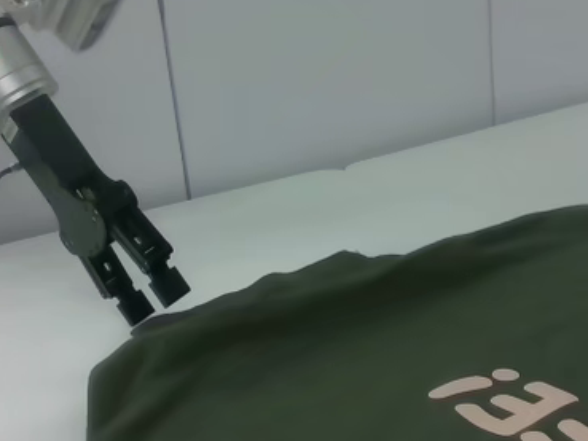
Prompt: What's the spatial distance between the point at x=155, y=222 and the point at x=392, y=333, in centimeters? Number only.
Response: 37.5

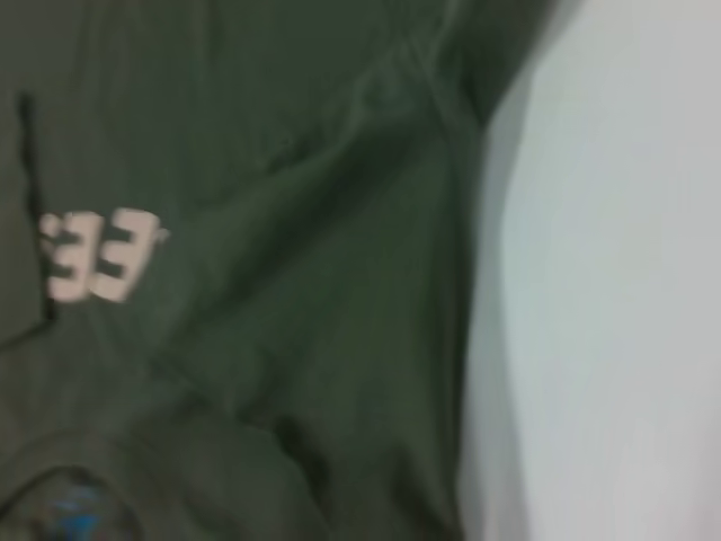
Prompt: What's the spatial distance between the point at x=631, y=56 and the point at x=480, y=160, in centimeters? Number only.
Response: 7.2

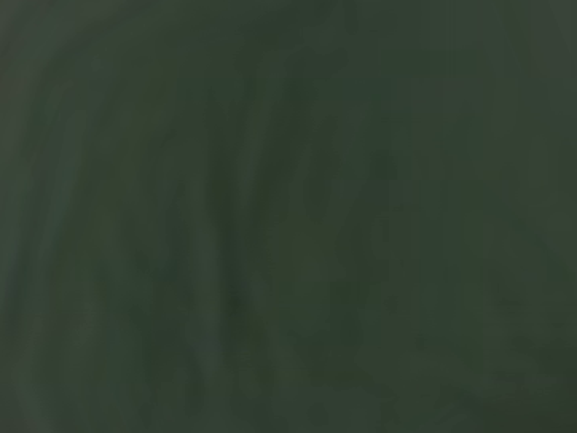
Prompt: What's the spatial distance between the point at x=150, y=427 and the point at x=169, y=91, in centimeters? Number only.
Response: 17.2

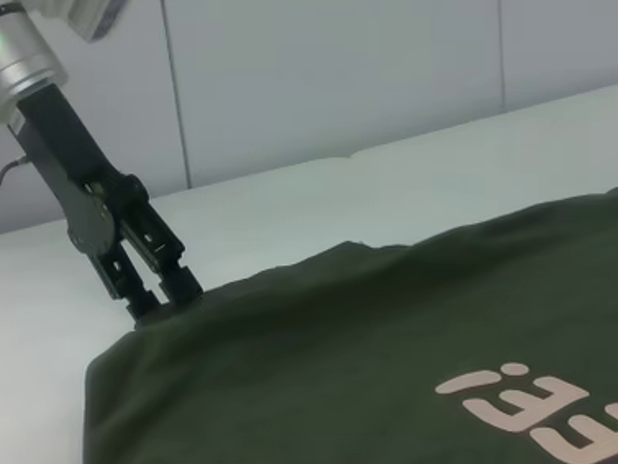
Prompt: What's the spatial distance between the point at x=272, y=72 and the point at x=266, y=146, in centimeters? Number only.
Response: 7.5

